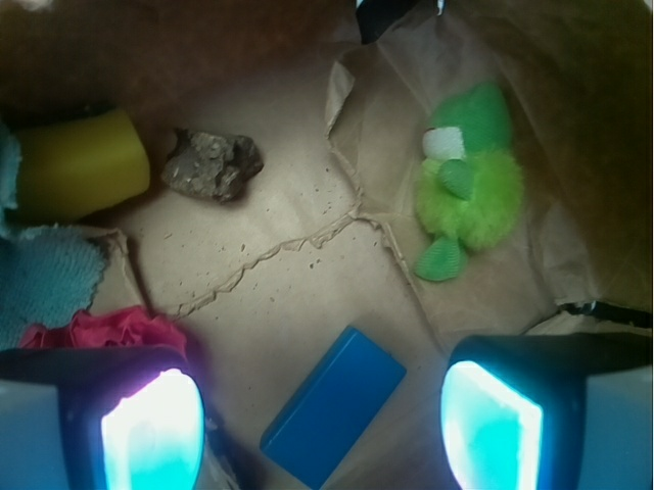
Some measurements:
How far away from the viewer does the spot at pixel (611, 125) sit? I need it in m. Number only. 0.103
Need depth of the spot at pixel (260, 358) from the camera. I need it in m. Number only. 0.154
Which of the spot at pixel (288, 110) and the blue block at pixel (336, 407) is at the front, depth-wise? blue block at pixel (336, 407)
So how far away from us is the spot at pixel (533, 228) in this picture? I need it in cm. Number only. 15.2
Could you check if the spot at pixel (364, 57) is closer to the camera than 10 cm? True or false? false
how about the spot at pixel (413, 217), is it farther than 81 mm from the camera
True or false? true
